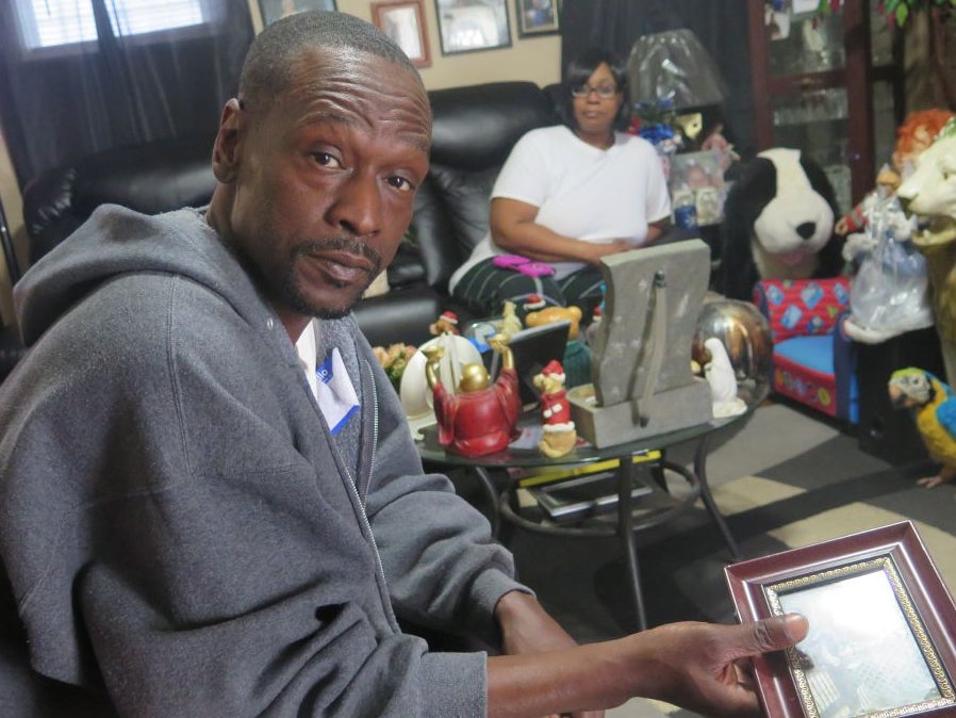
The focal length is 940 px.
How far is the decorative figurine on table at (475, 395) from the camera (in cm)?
184.7
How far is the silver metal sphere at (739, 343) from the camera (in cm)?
229.1
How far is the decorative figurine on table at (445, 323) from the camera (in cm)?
224.2
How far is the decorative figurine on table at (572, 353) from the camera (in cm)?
214.8
